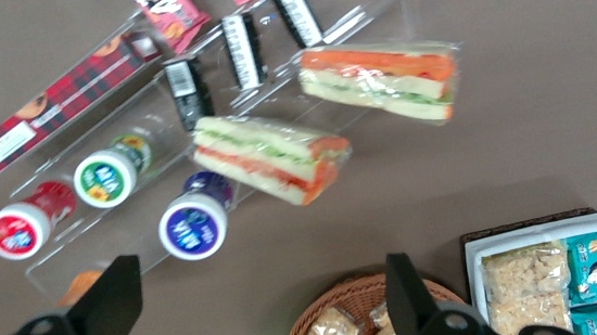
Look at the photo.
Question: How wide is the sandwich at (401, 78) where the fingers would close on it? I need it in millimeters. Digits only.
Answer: 54

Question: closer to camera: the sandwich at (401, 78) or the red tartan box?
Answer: sandwich

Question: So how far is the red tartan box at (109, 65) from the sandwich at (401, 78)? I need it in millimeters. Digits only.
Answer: 302

